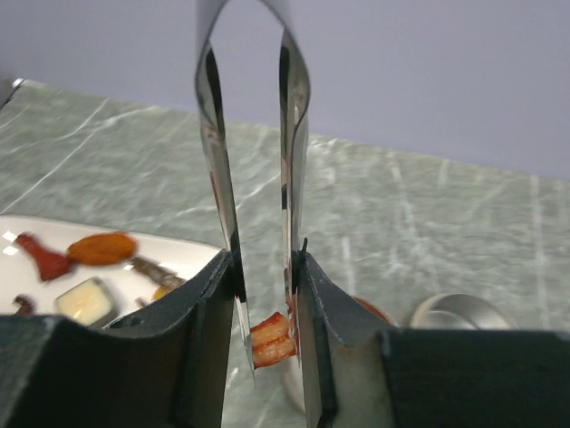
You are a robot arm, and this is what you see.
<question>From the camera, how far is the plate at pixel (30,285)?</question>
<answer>Estimated at 33.6 centimetres.</answer>
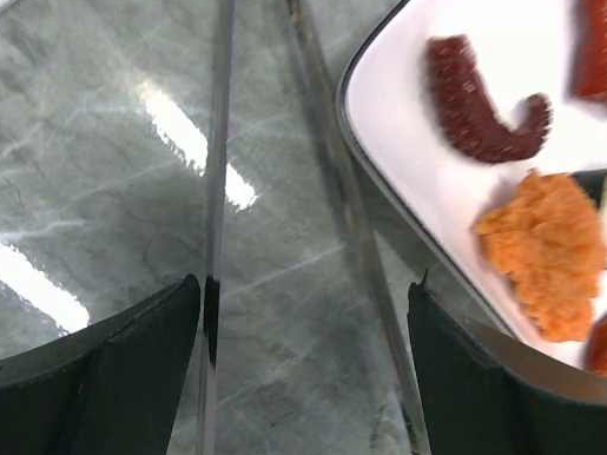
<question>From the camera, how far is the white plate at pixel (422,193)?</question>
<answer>Estimated at 16.0 centimetres.</answer>
